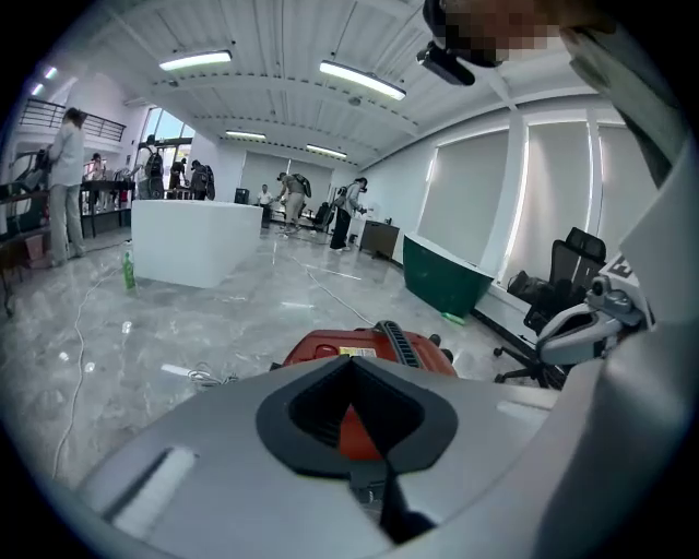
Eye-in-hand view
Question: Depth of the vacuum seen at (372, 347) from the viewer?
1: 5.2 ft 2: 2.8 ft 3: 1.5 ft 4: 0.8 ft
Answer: 4

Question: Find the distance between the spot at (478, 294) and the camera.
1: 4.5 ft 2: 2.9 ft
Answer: 1

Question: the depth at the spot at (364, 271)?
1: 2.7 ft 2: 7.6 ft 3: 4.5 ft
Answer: 2

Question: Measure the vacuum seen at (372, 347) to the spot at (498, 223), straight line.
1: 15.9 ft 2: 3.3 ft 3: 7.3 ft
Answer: 3

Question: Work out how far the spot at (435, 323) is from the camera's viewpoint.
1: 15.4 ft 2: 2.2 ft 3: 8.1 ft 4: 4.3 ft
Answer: 4

